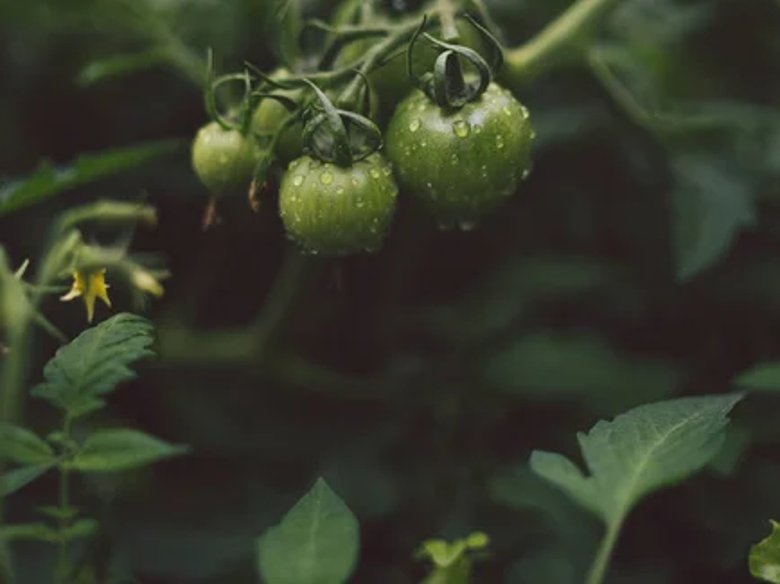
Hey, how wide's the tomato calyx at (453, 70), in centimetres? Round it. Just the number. 2
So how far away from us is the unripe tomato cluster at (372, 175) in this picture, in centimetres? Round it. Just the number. 33
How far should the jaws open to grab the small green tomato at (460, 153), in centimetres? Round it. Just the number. 3
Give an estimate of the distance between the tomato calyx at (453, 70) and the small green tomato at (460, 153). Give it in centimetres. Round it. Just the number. 2
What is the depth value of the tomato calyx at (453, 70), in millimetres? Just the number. 328
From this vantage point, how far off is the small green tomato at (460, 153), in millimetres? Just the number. 327
